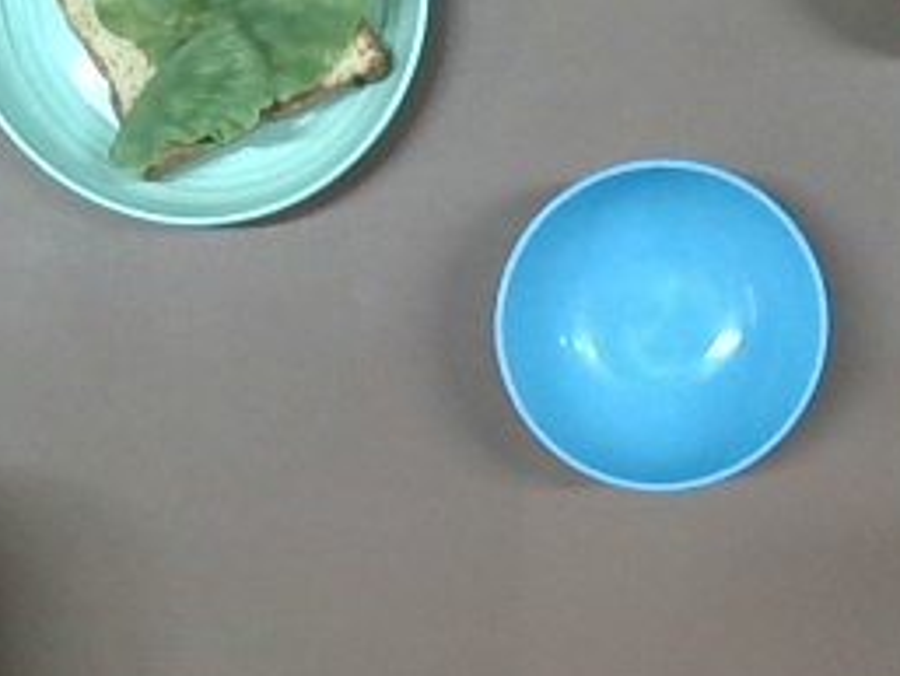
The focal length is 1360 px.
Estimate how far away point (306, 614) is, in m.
0.626
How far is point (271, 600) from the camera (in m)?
0.625
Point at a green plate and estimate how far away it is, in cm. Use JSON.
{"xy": [40, 89], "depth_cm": 56.8}
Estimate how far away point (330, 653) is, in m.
0.630
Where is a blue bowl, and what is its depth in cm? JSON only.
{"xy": [663, 302], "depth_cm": 58.9}
